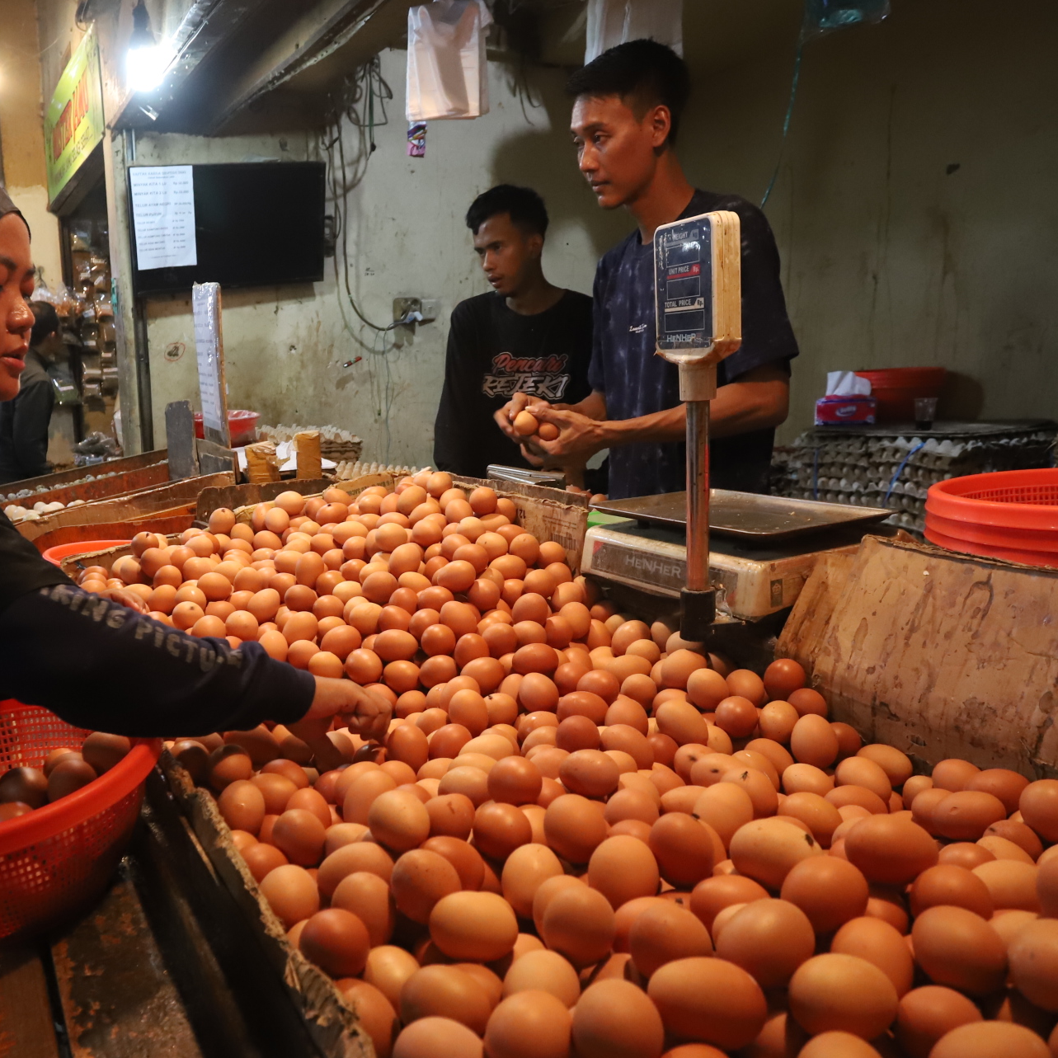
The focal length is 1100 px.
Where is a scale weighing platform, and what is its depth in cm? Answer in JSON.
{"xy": [735, 549], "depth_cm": 146.4}
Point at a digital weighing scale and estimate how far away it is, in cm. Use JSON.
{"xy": [711, 521], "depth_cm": 150.1}
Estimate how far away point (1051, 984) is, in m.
0.846
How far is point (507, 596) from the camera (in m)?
1.752
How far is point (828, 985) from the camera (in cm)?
87.2
